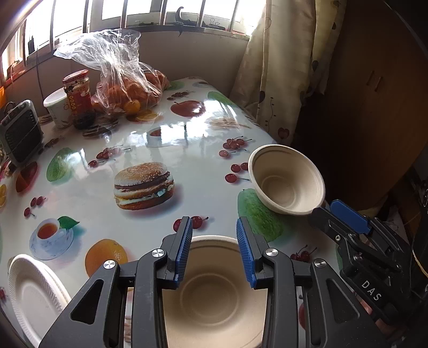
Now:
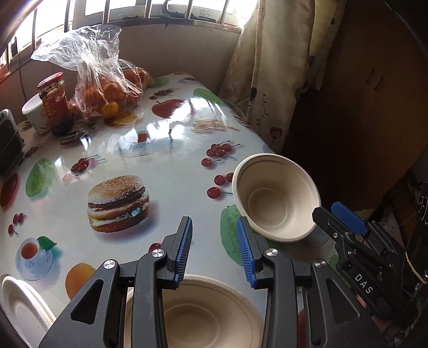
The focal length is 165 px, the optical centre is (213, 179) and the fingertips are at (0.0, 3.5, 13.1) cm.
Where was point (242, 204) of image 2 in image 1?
[257, 184]
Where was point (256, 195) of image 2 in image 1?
[267, 181]
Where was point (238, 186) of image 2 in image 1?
[253, 170]
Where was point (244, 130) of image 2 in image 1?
[255, 128]
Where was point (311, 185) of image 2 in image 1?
[316, 173]
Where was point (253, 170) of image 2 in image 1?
[265, 159]
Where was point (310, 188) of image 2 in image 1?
[315, 175]
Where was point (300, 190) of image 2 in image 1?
[306, 177]
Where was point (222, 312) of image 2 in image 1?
[241, 280]
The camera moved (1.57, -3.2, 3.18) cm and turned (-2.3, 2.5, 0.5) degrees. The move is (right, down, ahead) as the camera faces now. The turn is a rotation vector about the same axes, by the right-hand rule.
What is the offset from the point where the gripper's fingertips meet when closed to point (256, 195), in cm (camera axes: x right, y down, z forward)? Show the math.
In image 1: (267, 181)
Lens distortion: small
Without the rotation = (267, 181) rotated by (2.3, -2.5, -0.5) degrees = (259, 174)
Disparity in y = 174 − 195 = -21 px
Pixels from centre = 174 − 179 = -5 px
Depth = (focal length × move down − pixels from centre × move ahead) ÷ disparity = (165 × (-3.2) − (-5) × 3.18) ÷ (-21) = (-528 − (-15.9)) ÷ (-21) = -512.1 ÷ (-21) = 24.4 cm
Right of the camera ≈ 6.6 cm
Down from the camera ≈ 2.4 cm
From the fingertips = (right, down, depth) − fingertips = (6.6, 2.4, 24.4) − (0.0, 3.5, 13.1) = (6.6, -1.1, 11.3) cm
Between the fingers? no
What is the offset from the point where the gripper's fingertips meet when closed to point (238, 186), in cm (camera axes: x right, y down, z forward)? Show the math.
In image 1: (253, 170)
Lens distortion: small
Without the rotation = (253, 170) rotated by (2.3, -2.5, -0.5) degrees = (245, 163)
Disparity in y = 163 − 186 = -23 px
Pixels from centre = 163 − 179 = -16 px
Depth = (focal length × move down − pixels from centre × move ahead) ÷ disparity = (165 × (-3.2) − (-16) × 3.18) ÷ (-23) = (-528 − (-50.88)) ÷ (-23) = -477.12 ÷ (-23) = 20.7 cm
Right of the camera ≈ 3.3 cm
Down from the camera ≈ 0.9 cm
From the fingertips = (right, down, depth) − fingertips = (3.3, 0.9, 20.7) − (0.0, 3.5, 13.1) = (3.3, -2.6, 7.6) cm
Between the fingers? no
